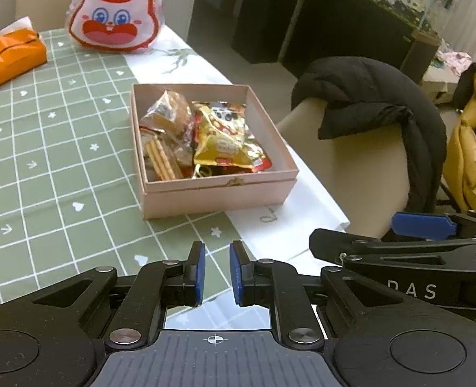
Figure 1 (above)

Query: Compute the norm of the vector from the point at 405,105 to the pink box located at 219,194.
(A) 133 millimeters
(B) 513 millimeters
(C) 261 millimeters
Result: B
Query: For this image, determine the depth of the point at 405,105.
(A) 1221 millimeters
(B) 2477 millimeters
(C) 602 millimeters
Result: C
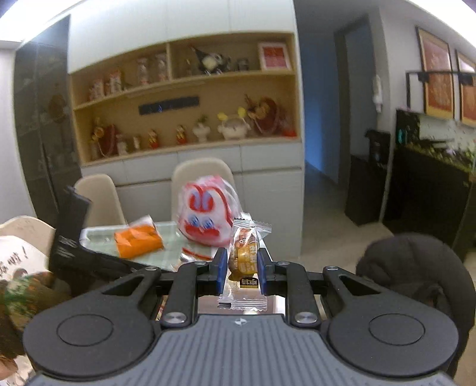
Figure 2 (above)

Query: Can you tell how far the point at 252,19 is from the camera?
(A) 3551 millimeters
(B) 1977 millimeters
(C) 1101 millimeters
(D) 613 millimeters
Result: C
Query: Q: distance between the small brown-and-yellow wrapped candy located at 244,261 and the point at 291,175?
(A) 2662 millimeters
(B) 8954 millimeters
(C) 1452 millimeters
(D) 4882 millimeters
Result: C
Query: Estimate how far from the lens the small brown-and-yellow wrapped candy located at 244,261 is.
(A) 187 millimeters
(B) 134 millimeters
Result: B
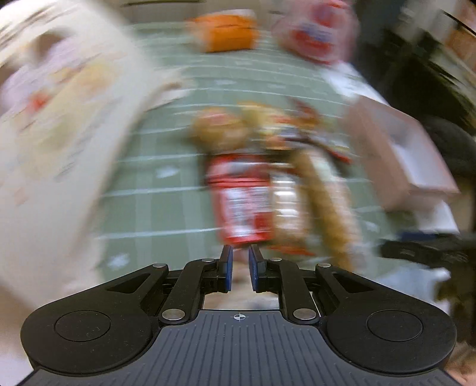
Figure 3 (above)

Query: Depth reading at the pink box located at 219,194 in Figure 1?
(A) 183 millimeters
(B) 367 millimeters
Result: B
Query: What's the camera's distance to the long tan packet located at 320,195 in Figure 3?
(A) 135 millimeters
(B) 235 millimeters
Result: B
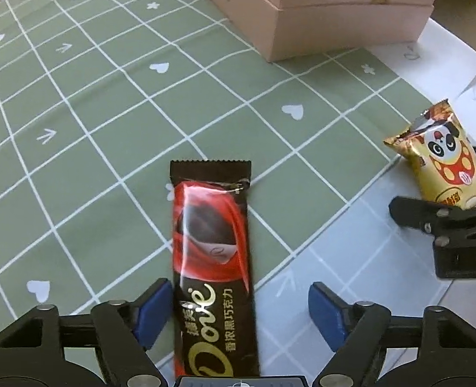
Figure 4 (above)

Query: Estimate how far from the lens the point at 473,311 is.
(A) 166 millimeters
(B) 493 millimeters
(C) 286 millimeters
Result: A
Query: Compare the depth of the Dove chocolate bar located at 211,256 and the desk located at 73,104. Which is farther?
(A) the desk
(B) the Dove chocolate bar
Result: A
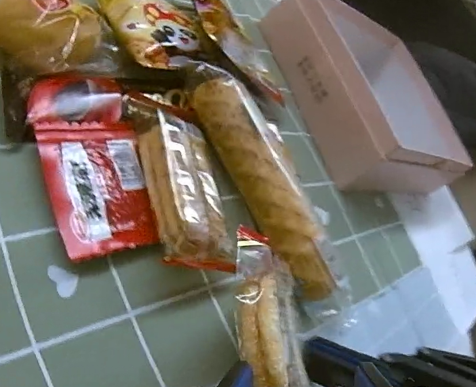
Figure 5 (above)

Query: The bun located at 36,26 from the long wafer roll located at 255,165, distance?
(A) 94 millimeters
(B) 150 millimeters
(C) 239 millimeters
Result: B
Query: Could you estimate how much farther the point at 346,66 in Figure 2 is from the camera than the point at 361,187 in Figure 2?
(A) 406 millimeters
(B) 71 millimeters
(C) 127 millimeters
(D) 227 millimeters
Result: A
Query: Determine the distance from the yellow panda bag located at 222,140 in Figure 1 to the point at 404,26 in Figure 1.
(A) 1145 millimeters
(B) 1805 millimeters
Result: B
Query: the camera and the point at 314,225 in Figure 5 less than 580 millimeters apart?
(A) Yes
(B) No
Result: A
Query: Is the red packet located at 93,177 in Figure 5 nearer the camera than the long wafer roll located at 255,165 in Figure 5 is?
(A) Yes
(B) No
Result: A
